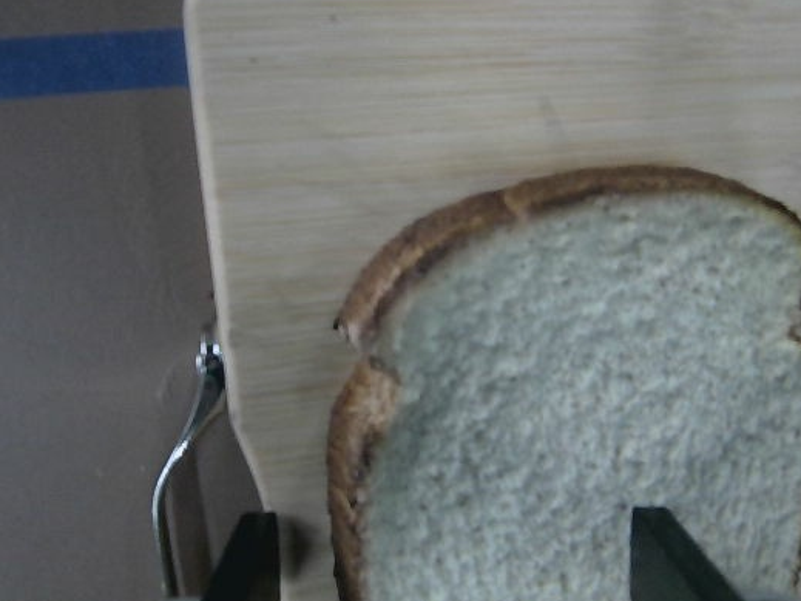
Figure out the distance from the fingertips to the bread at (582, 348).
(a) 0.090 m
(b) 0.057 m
b
